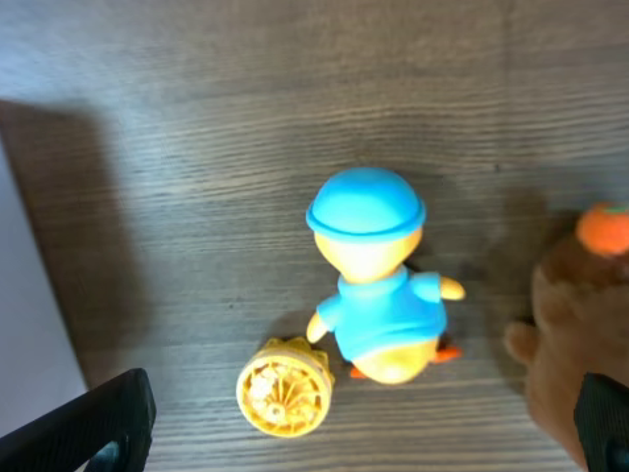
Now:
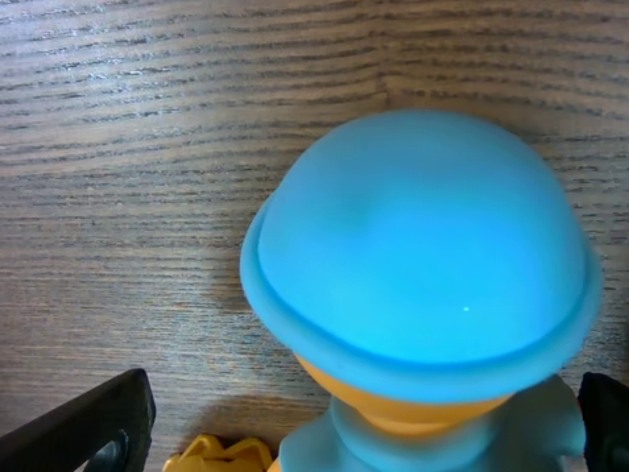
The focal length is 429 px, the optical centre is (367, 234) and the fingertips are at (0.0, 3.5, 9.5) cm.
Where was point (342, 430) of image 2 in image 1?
[341, 287]
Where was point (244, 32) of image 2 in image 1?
[304, 141]
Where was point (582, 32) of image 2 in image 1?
[430, 137]
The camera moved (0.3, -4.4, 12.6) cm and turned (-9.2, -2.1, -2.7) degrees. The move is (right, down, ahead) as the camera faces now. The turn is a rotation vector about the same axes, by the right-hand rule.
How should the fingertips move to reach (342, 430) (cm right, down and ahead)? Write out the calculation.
Match in image 1: (341, 287)
Lens distortion: small
Corrected for the turn = (341, 287) rotated by (9.2, 2.1, 2.7) degrees = (356, 217)
Disparity in y = 217 − 430 = -213 px
Pixels from centre = 217 − 234 = -17 px
Depth = (focal length × move down − pixels from centre × move ahead) ÷ disparity = (429 × (-4.4) − (-17) × 12.6) ÷ (-213) = (-1887.6 − (-214.2)) ÷ (-213) = -1673.4 ÷ (-213) = 7.9 cm
Right of the camera = (x − centre x) × depth ÷ focal length = (342 − 367) × 7.9 ÷ 429 = -0.5 cm
Down from the camera = (y − centre y) × depth ÷ focal length = (430 − 234) × 7.9 ÷ 429 = 3.6 cm
Offset = (right, down, depth) − fingertips = (-0.5, 3.6, 7.9) − (0.0, 3.5, 9.5) = (-0.5, 0.1, -1.6) cm
Between the fingers? yes
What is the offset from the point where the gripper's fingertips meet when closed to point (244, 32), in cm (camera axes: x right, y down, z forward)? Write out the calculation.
Match in image 1: (304, 141)
Lens distortion: small
Corrected for the turn = (304, 141) rotated by (9.2, 2.1, 2.7) degrees = (324, 64)
Disparity in x = 324 − 244 = 80 px
Pixels from centre = 324 − 367 = -43 px
Depth = (focal length × move right − pixels from centre × move ahead) ÷ disparity = (429 × 0.3 − (-43) × 12.6) ÷ 80 = (128.7 − (-541.8)) ÷ 80 = 670.5 ÷ 80 = 8.4 cm
Right of the camera = (x − centre x) × depth ÷ focal length = (244 − 367) × 8.4 ÷ 429 = -2.4 cm
Down from the camera = (y − centre y) × depth ÷ focal length = (32 − 234) × 8.4 ÷ 429 = -4.0 cm
Offset = (right, down, depth) − fingertips = (-2.4, -4.0, 8.4) − (0.0, 3.5, 9.5) = (-2.4, -7.5, -1.1) cm
Between the fingers? no
